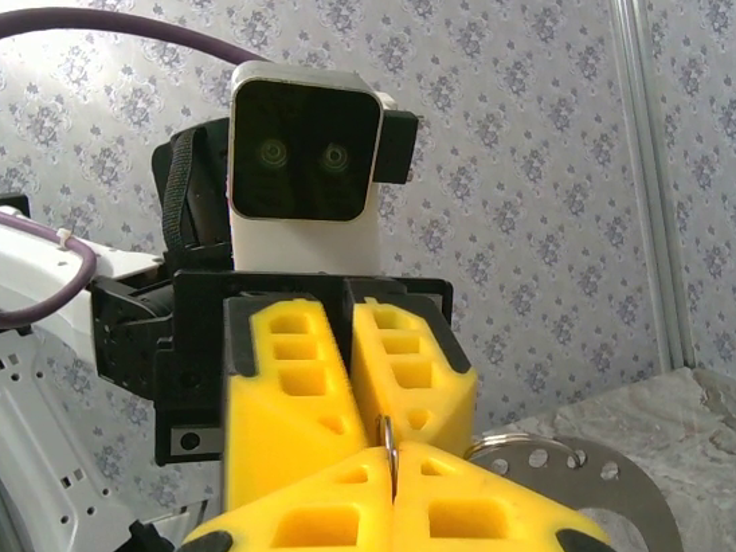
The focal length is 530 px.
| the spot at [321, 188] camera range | 16.1 centimetres |
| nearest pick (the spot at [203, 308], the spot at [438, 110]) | the spot at [203, 308] |
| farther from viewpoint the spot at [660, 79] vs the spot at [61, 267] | the spot at [660, 79] |
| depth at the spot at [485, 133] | 76.0 centimetres |
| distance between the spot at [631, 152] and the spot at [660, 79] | 10.8 centimetres |
